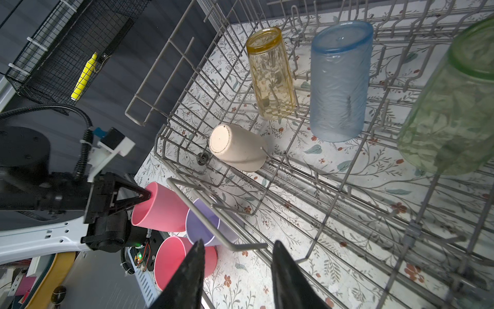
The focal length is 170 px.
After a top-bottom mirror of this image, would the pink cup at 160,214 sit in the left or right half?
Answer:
left
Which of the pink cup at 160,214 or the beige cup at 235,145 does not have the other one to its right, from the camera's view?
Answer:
the beige cup
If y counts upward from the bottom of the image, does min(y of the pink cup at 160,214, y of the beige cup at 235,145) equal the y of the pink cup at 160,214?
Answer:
yes
